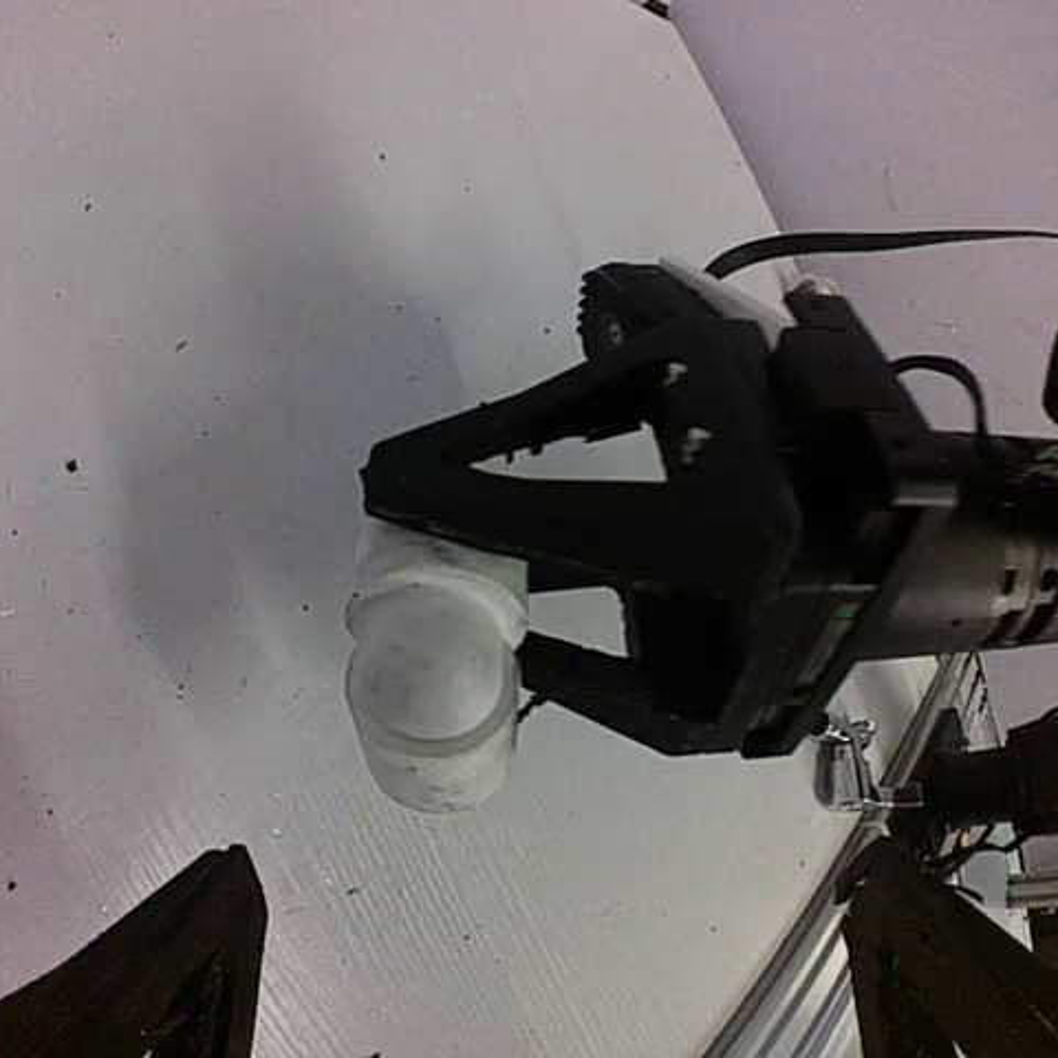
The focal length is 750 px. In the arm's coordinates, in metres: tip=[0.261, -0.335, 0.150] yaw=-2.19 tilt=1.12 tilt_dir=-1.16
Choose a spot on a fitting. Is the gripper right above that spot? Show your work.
Fitting: pixel (435, 684)
Going straight down, the gripper lands at: (201, 847)
Offset right in the picture ≈ 0.004 m
Offset up in the picture ≈ 0.036 m
Picture right, in the arm's axes = (cos(yaw), sin(yaw)) = (cos(-2.19), sin(-2.19)) = (-0.580, -0.814)
Picture up, in the arm's axes = (-sin(yaw), cos(yaw)) = (0.814, -0.580)
Move = offset right * picture right + offset up * picture up = 0.004 * (-0.580, -0.814) + 0.036 * (0.814, -0.580) = (0.027, -0.024) m
New position = tip + move = (0.261, -0.335) + (0.027, -0.024) = (0.288, -0.359) m
Distance to move = sqrt(0.027^2 + (-0.024)^2) = 0.036 m
Lined up (within 0.02 m)? 0.036 >= 0.02, so no
